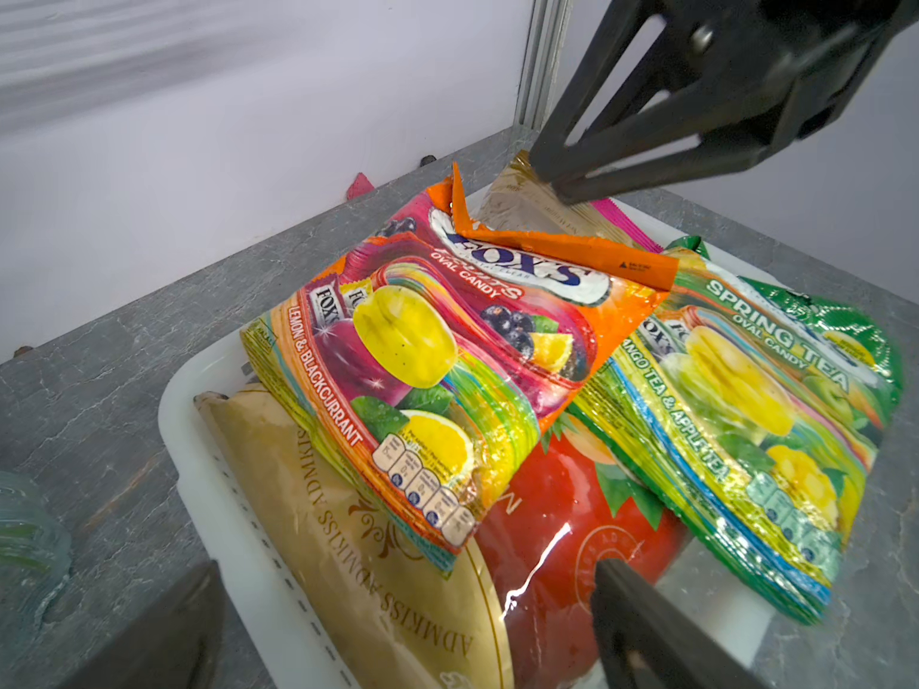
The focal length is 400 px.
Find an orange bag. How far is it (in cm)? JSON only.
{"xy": [443, 346], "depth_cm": 16.2}
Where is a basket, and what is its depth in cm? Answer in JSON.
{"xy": [172, 427], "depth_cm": 20.5}
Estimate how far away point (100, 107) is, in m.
0.334
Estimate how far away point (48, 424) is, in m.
0.328
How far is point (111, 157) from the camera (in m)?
0.354
